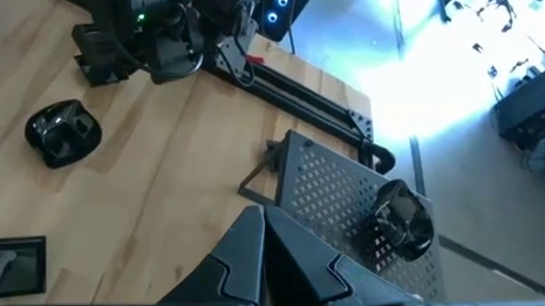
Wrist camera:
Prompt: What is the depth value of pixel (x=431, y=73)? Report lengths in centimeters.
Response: Its depth is about 345.1 cm.

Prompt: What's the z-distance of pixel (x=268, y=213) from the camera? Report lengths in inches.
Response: Looks like 3.9 in.

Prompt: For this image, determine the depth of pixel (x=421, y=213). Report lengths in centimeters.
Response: That's 48.1 cm.

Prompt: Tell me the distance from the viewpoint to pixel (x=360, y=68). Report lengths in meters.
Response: Maybe 2.875 m.

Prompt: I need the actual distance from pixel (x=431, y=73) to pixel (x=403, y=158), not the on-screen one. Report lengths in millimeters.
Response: I get 1304 mm.

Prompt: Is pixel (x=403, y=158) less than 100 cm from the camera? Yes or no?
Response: No.

